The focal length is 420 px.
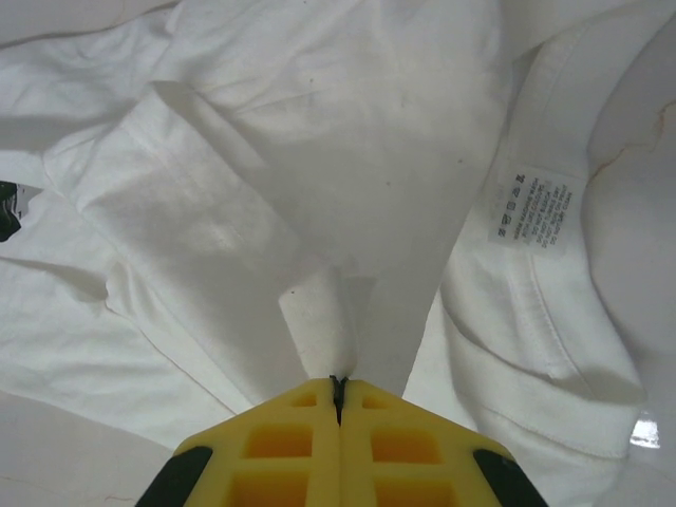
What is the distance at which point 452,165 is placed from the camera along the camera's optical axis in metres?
0.167

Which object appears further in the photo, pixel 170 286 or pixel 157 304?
pixel 157 304

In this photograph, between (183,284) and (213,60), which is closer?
(183,284)

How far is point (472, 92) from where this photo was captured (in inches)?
6.29

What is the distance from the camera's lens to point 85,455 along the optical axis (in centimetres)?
29.9

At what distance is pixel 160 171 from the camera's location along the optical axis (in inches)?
7.65

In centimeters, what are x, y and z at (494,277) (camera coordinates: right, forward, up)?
(6.5, 16.9, -1.0)

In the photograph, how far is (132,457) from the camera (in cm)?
27.7

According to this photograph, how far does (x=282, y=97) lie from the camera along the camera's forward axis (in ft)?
0.636

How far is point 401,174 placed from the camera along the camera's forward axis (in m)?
0.174

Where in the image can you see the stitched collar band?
(549, 338)

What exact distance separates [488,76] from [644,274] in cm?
9.2

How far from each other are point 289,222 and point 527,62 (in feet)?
0.374

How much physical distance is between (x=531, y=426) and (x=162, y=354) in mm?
203

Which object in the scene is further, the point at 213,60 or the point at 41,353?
the point at 41,353

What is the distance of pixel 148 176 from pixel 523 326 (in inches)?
7.04

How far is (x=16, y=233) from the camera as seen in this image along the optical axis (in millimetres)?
296

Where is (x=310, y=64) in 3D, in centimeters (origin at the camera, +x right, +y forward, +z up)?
(-1.2, 18.7, 8.5)
